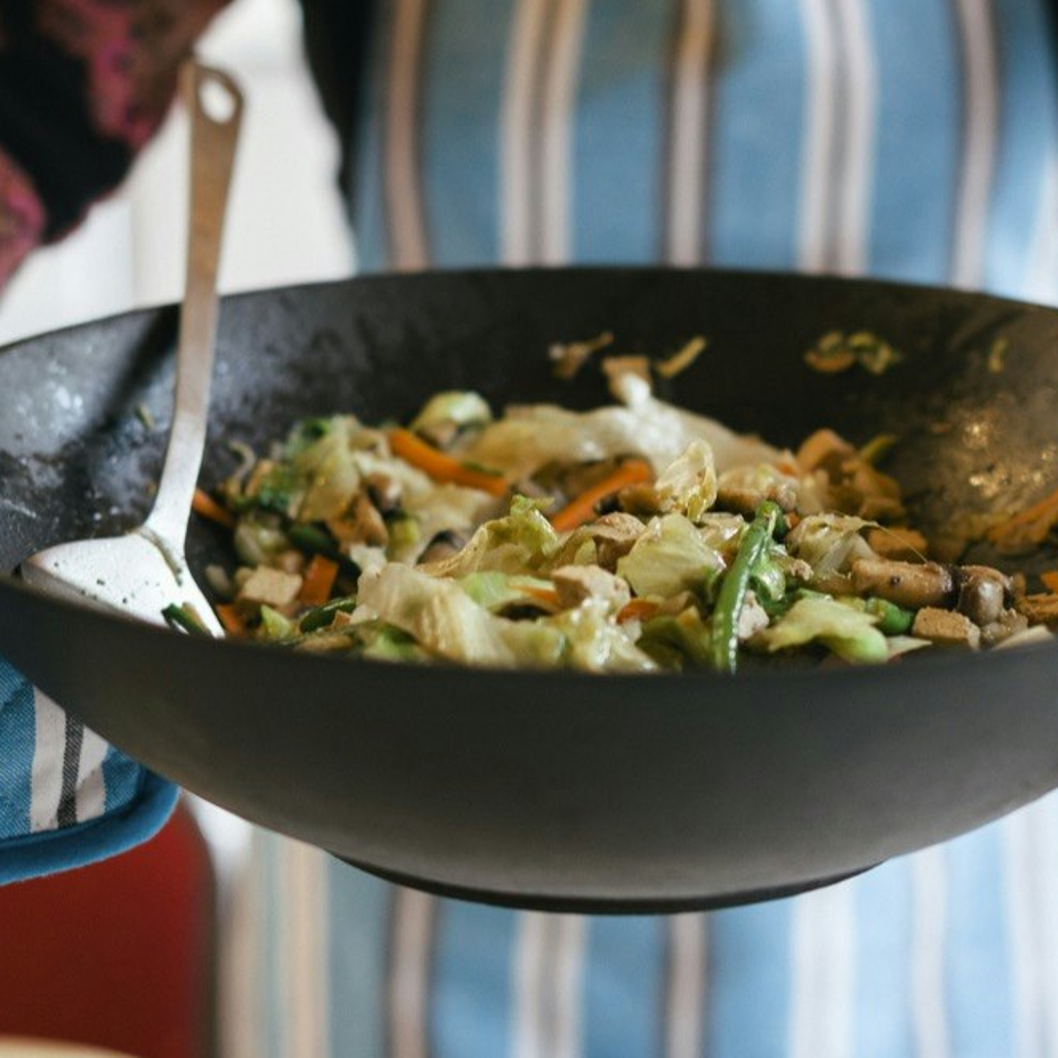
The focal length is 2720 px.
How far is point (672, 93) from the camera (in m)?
1.054
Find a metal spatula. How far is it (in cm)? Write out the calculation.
Position in the image: (166, 525)
Endpoints: (131, 613), (227, 75)
Apparent size = sqrt((227 - 131)^2 + (613 - 75)^2) = 546 px
Physical size ≈ 14.1 cm
Distance = focal length * physical size / apparent size = 2720 * 14.1 / 546 = 70.2 cm
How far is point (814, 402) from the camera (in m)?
0.794
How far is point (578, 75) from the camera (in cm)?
105.6
